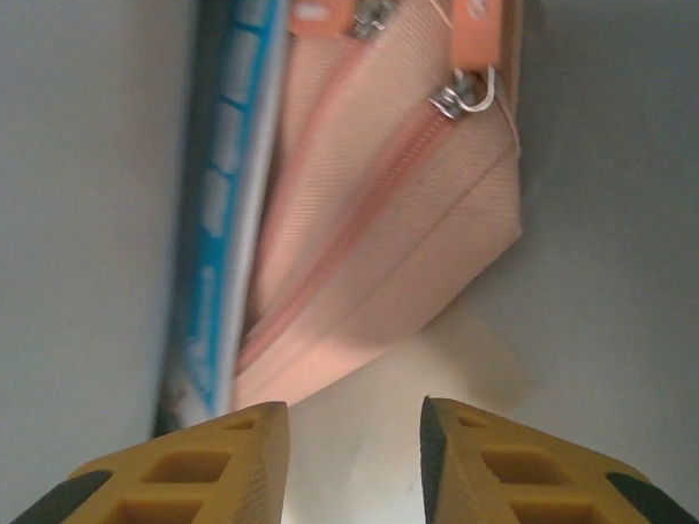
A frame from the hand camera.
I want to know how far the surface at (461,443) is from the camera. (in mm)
It's roughly 72 mm from the lens.

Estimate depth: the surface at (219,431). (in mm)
Its depth is about 77 mm.

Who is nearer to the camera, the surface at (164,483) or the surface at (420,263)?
I'd say the surface at (164,483).

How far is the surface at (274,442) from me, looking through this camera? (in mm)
80 mm or so.

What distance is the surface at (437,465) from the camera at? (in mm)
About 79 mm from the camera.

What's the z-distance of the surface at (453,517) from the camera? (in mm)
It's 69 mm away.

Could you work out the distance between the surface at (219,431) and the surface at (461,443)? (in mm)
approx 40 mm

